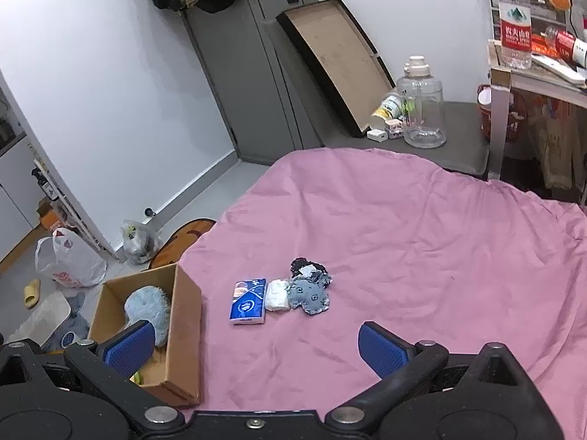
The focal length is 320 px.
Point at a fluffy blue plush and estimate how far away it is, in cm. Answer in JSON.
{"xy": [150, 306], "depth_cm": 45.4}
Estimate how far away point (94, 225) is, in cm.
139.2
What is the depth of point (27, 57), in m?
0.868
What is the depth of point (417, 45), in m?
0.789
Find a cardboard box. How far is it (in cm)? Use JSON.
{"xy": [186, 306], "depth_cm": 45.3}
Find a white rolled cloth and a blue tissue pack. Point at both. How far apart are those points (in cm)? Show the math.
White rolled cloth: at (277, 294), depth ~ 46.4 cm
Blue tissue pack: at (247, 300), depth ~ 48.0 cm
Difference in the image plane ~ 4.5 cm
Depth difference = 48.0 - 46.4 = 1.6 cm
Straight-line distance = sqrt(difference in the image plane**2 + depth difference**2) = sqrt(4.5**2 + 1.6**2) = 4.8 cm
